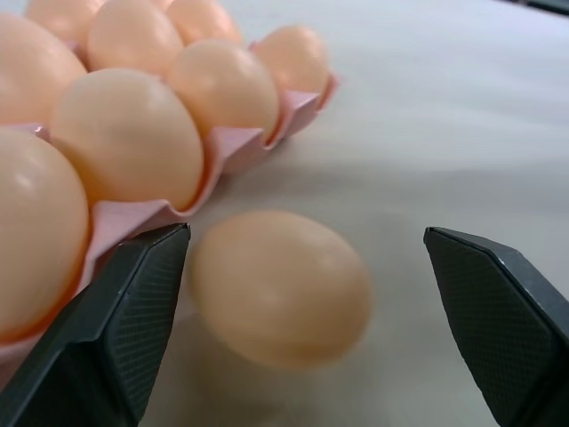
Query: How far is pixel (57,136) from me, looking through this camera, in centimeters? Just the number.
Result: 8.9
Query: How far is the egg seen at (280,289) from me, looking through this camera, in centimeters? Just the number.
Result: 7.9
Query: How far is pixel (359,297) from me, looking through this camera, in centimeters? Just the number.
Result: 8.9
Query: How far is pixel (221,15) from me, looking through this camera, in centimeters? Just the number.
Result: 17.0
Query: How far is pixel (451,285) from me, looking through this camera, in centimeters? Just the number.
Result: 8.7
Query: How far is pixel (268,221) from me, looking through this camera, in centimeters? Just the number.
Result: 9.7
